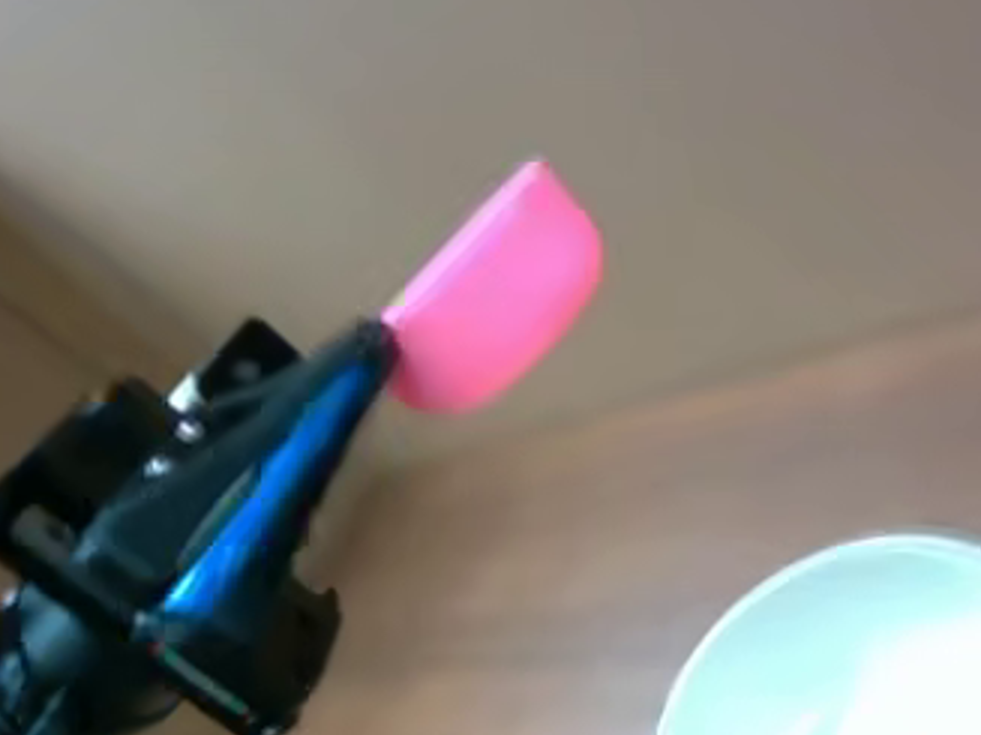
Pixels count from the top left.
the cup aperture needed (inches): 1.5
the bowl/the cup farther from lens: bowl
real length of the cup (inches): 2.6
